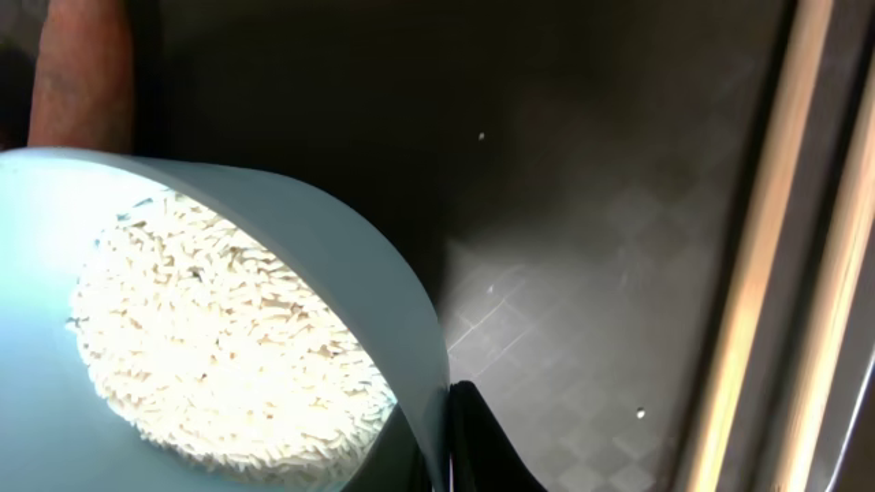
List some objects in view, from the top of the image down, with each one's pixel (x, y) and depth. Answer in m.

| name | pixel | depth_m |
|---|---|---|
| wooden chopstick | [797, 81] | 0.105 |
| wooden chopstick | [849, 228] | 0.116 |
| white rice | [190, 330] | 0.119 |

